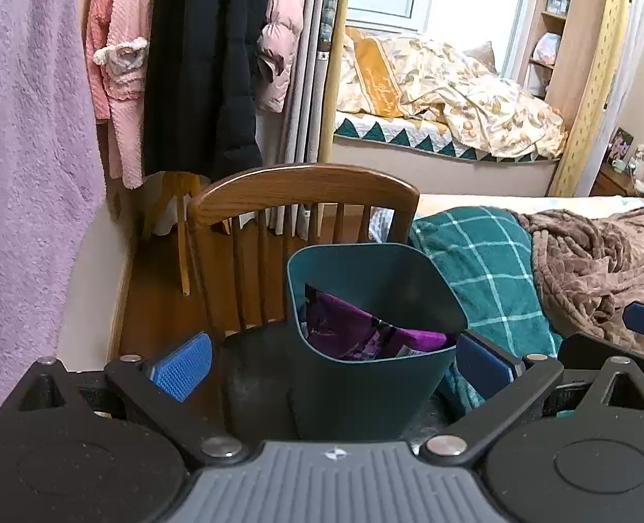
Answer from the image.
How much is the distance from the wooden chair near (307, 186) to the teal checked blanket near (482, 269)? [meters]
Roughly 0.41 metres
What's the z-distance of the dark teal bin near (364, 386) from the camera? [meters]
Roughly 0.44 metres
Checking: how far is the teal checked blanket near (482, 269) from my camera right now? [meters]
Roughly 0.77 metres
Distance between the brown throw near (620, 264) and the dark teal bin near (364, 386) please
[meters]
Roughly 0.95 metres
Work out how far the spot at pixel (484, 72) is from the spot at pixel (383, 152). [meters]
Roughly 1.01 metres
What's the distance to the spot at pixel (383, 152) from the camera position? [meters]
Roughly 1.77 metres
what is distance of the wooden chair near (307, 186) to the camera
[meters]
Roughly 0.71 metres
In terms of distance from the camera, does the brown throw near (620, 264) exceed the spot at pixel (484, 72)? Yes or no?
No
